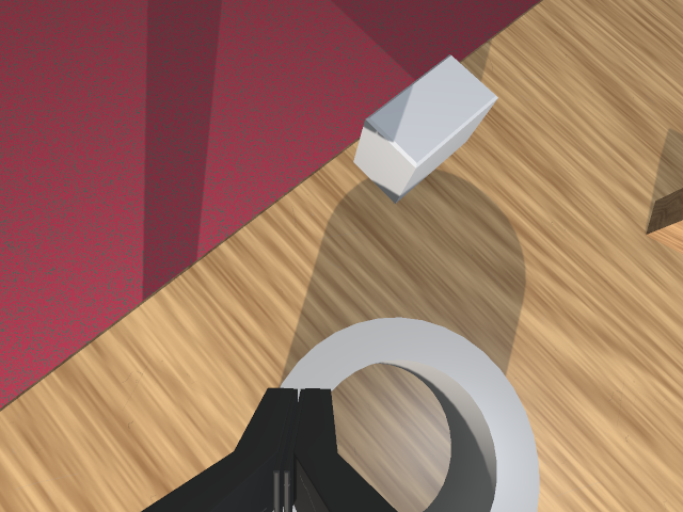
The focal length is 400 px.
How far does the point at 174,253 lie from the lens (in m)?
1.103

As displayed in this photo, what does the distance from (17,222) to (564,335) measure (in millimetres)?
1329

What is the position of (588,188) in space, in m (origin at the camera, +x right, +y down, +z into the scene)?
(0.161, -0.044, 0.257)

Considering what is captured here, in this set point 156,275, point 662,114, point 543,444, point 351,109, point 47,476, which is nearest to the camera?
point 47,476

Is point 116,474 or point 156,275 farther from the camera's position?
point 156,275

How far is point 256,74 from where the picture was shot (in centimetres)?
130.6

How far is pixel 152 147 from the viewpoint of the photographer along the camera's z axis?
1.187 m

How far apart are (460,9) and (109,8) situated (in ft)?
4.062

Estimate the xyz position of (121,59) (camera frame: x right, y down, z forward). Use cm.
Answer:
(-70.4, -62.9, 126.4)

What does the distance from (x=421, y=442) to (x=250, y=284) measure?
12.1cm

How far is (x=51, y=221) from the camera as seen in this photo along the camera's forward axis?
3.577ft

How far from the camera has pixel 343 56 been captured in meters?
1.367

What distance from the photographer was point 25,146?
3.751ft

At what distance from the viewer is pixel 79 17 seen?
1291 millimetres

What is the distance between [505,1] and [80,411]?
1.871 metres

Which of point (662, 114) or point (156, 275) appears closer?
point (662, 114)

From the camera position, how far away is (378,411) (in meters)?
0.203
